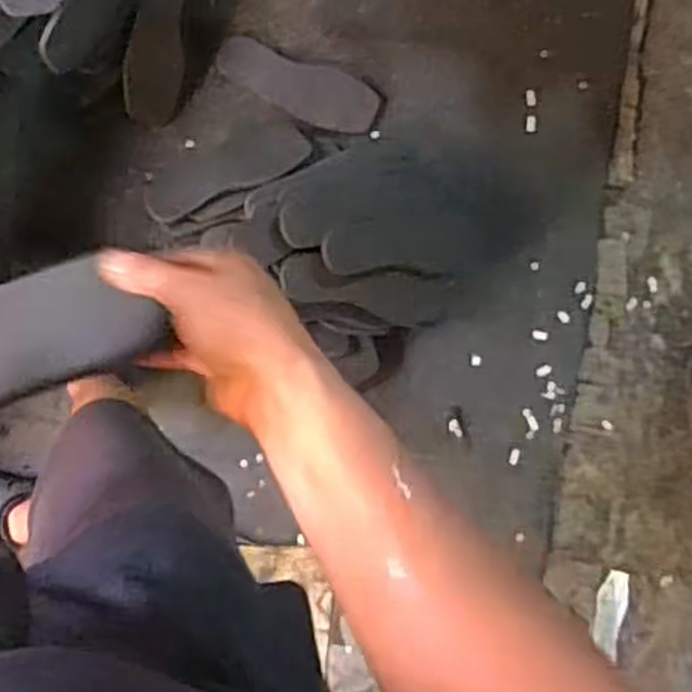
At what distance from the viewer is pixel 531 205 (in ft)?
4.84

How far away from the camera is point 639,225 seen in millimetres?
1553

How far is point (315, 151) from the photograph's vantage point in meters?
1.39

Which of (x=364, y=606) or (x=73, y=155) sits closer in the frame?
(x=364, y=606)

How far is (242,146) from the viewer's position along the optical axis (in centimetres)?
136.1

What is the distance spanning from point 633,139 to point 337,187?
1.714ft

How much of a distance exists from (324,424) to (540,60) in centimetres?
119.6

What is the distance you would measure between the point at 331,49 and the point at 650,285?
685 millimetres

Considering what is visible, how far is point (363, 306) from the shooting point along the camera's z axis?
1.42 metres

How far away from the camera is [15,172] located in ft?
3.96

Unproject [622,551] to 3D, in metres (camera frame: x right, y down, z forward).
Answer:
(0.453, 0.337, 1.580)

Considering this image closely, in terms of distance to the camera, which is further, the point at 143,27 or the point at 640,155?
the point at 640,155

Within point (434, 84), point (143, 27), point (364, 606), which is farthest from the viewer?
point (434, 84)

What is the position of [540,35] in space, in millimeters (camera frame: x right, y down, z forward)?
(315, -512, 1436)

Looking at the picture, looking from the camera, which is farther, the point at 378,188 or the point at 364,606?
the point at 378,188

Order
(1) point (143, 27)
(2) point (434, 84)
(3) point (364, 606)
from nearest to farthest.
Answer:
(3) point (364, 606), (1) point (143, 27), (2) point (434, 84)

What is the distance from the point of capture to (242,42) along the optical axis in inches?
51.16

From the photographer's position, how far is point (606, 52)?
4.866 ft

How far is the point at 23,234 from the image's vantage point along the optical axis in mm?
1250

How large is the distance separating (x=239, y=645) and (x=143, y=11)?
1.00m

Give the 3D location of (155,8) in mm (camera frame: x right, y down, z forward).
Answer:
(-281, -503, 1221)

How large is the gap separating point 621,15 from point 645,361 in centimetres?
58.8

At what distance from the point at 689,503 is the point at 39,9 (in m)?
1.34
